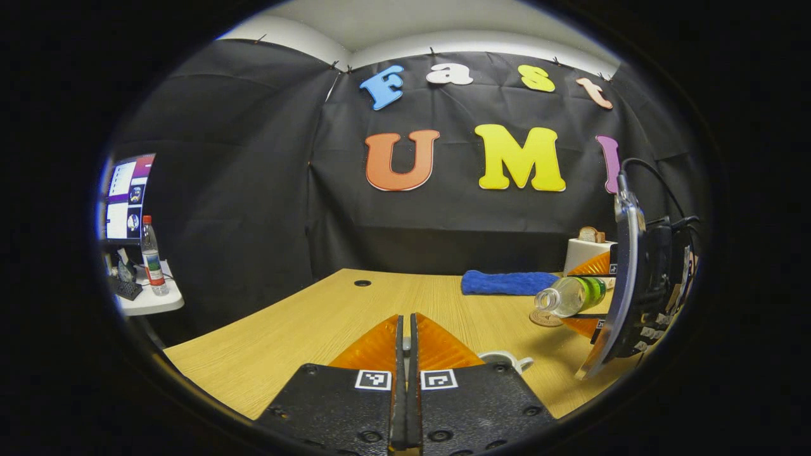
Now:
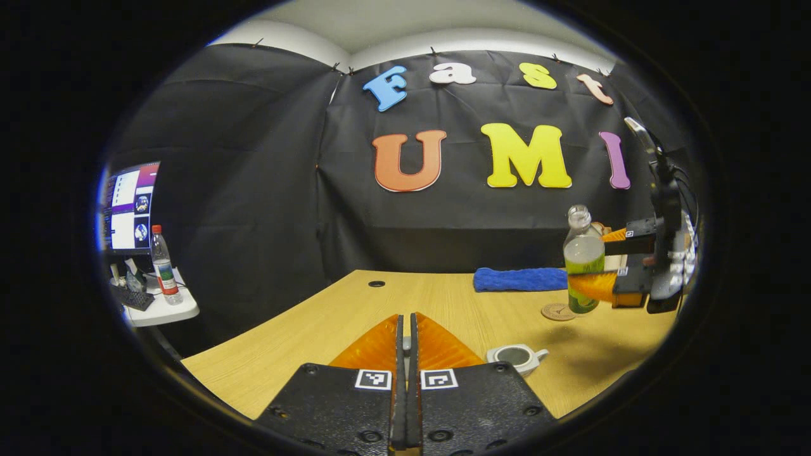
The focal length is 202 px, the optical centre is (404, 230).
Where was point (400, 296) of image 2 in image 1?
[386, 296]
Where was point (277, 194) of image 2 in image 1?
[268, 189]
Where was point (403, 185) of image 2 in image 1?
[393, 184]
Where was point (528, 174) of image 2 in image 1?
[521, 176]
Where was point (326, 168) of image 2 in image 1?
[318, 165]
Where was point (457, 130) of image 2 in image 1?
[451, 130]
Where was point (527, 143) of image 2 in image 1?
[521, 145]
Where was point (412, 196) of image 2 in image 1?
[402, 196]
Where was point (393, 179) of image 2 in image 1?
[384, 178]
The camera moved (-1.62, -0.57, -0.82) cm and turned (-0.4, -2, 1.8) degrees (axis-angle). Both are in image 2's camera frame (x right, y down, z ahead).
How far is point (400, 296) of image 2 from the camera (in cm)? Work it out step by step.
Match in image 1: (386, 296)
Lens distortion: too large to triangulate
Estimated depth ≈ 50.3 cm
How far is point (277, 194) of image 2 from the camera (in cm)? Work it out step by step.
Match in image 1: (268, 189)
Lens distortion: too large to triangulate
Estimated depth ≈ 68.1 cm
